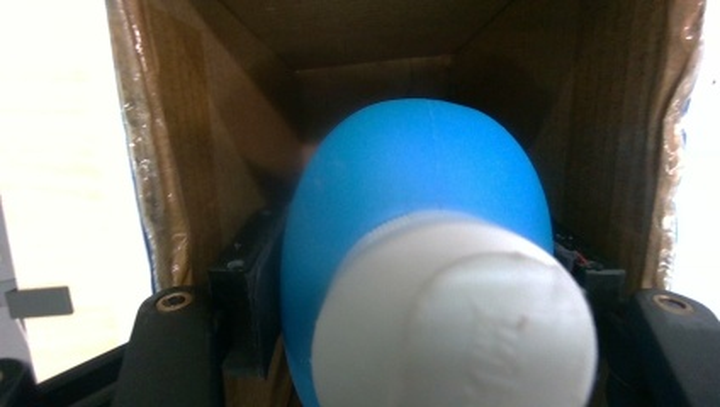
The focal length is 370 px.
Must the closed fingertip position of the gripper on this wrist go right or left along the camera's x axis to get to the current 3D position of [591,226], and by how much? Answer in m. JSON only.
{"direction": "right", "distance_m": 0.039}

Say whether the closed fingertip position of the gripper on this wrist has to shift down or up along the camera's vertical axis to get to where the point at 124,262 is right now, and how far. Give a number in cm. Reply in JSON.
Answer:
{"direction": "down", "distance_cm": 3.3}

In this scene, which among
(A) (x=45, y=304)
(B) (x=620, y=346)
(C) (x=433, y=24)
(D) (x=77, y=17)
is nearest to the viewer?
(B) (x=620, y=346)

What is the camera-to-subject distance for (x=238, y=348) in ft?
0.229

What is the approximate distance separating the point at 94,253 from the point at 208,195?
0.773ft

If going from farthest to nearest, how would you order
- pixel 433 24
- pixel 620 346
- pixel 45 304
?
pixel 45 304, pixel 433 24, pixel 620 346

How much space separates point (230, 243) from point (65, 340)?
284 mm

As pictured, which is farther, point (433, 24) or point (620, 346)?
point (433, 24)

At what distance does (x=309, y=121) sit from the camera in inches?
8.71

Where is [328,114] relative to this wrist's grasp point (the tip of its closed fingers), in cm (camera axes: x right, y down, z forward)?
(-2.9, -6.1, 10.7)

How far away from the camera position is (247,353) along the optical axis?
0.070 meters

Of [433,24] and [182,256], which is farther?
[433,24]

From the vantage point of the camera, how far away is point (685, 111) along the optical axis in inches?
2.59

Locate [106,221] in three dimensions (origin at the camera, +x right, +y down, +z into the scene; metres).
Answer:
(-0.176, 0.012, 0.253)

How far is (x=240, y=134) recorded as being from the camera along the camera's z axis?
3.75 inches

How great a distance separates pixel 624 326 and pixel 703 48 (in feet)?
0.165

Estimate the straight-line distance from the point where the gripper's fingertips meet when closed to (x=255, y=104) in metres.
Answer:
0.057

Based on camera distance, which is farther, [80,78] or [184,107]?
[80,78]

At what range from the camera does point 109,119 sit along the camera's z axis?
0.238 meters

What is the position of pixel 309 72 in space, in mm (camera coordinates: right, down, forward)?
(-29, -76, 212)

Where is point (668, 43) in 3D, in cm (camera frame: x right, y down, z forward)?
(5.5, -2.9, 6.5)

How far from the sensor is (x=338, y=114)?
0.220 meters

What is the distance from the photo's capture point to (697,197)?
0.764 feet

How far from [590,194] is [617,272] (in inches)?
0.72

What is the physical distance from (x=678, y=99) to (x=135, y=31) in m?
0.097

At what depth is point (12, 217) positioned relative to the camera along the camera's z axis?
0.841ft

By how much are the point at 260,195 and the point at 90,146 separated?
7.97 inches
